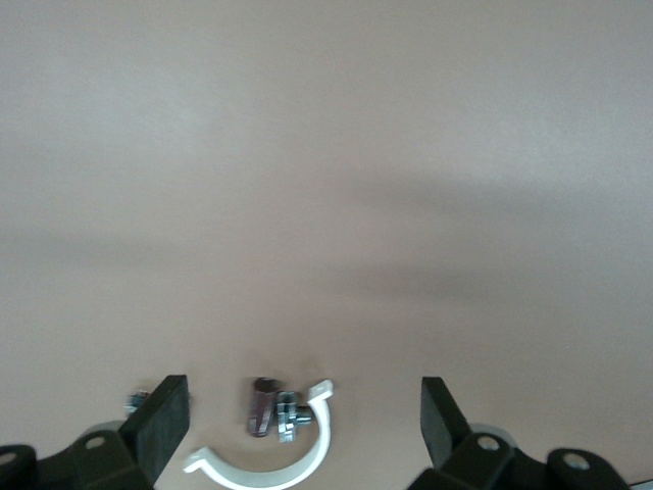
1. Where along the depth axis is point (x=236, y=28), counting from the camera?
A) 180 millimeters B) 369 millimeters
B
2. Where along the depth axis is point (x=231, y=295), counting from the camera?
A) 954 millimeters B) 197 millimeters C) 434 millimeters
C
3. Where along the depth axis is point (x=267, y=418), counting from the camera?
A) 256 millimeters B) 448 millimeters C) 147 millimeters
B
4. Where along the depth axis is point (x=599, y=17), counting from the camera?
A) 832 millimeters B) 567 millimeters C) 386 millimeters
C
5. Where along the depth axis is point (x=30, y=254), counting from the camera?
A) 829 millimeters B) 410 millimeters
B
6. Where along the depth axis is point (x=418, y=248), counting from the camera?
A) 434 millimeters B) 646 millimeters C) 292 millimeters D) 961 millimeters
A
